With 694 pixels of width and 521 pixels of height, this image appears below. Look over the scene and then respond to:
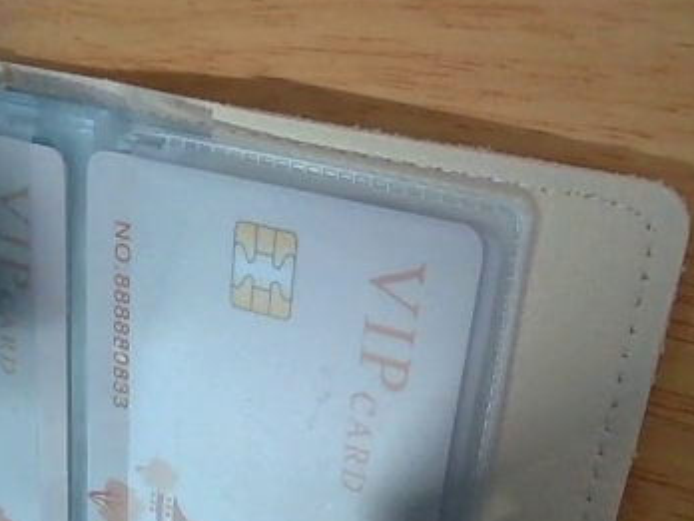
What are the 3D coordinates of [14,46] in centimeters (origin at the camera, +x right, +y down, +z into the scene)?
(-5.0, -3.2, 12.5)

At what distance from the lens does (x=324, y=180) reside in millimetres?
92

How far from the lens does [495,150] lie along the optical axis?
0.089 m

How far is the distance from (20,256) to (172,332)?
0.100ft

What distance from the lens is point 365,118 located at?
97 millimetres

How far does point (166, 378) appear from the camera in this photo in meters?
0.105

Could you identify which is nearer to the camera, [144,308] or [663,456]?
[663,456]

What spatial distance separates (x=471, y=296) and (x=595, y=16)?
0.103 ft

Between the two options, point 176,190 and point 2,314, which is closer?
point 176,190

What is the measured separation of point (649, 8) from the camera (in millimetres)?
79

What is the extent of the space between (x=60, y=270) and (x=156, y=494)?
0.114 feet

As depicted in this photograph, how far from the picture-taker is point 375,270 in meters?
0.088

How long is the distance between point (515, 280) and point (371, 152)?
0.075 feet

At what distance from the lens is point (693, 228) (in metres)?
0.080

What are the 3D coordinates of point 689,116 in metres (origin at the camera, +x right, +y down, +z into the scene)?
(0.034, -0.014, 0.079)

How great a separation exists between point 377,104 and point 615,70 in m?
0.028

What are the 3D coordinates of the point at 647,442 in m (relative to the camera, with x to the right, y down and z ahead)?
(0.034, 0.021, 0.086)

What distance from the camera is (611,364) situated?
0.262 ft

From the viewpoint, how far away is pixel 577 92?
0.275ft

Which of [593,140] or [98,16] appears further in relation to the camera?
[98,16]

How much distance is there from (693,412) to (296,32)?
0.212 feet
